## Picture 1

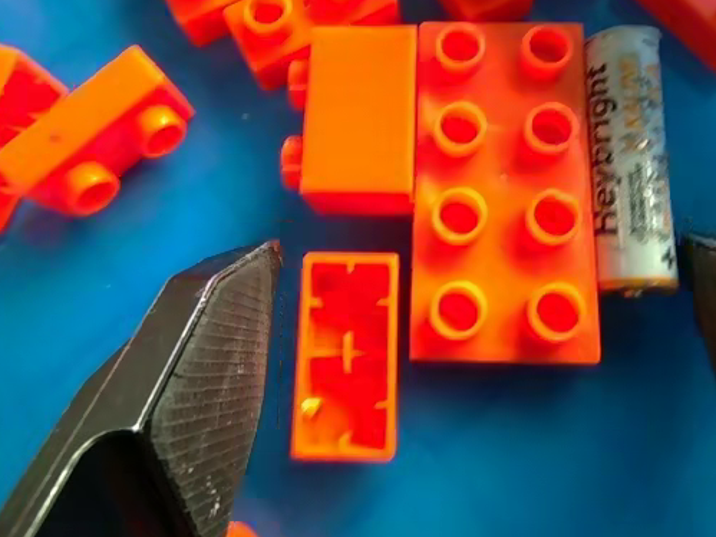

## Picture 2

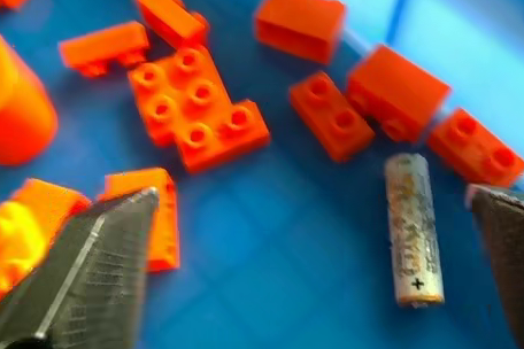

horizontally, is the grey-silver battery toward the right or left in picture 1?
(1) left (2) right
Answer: 2
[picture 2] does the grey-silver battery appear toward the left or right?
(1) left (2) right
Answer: 2
